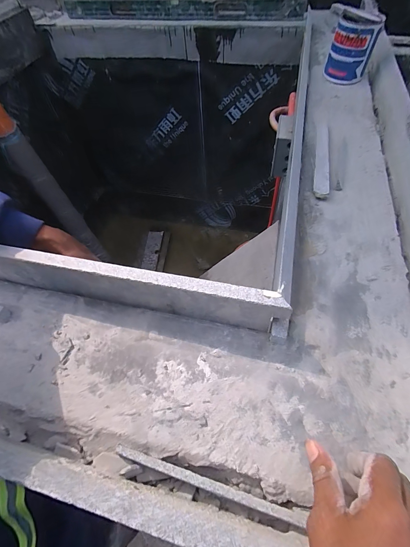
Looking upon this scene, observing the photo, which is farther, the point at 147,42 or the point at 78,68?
the point at 78,68

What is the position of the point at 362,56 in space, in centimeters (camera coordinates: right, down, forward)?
(39.2, -54.0, 67.9)

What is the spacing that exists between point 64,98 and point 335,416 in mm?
1759

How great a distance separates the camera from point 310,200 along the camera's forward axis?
49.0cm

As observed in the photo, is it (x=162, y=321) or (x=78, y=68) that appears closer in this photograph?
(x=162, y=321)

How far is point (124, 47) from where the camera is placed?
1.188 m

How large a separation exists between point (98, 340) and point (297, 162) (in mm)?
453

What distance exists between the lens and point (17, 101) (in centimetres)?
116.2

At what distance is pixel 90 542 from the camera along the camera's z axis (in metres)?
0.397

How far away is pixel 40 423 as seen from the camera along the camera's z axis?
1.057 ft

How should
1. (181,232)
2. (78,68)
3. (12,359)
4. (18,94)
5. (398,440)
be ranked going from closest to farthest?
(398,440)
(12,359)
(18,94)
(78,68)
(181,232)

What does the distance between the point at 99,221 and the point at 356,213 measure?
5.694 feet

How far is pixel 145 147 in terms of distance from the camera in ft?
5.154

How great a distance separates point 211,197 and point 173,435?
5.229 ft

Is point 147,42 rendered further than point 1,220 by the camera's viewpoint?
Yes

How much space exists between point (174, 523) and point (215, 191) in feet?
5.395

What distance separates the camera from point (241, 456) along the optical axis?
28.4 centimetres

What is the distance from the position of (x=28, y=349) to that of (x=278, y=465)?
1.090 ft

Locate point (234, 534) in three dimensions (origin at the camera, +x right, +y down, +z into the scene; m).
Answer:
(0.024, 0.213, 0.223)

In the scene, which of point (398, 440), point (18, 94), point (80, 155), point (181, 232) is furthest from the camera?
point (181, 232)

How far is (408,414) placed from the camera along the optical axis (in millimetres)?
297

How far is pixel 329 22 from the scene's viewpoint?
3.465 ft

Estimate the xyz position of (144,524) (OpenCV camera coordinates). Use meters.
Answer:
(-0.049, 0.202, 0.220)
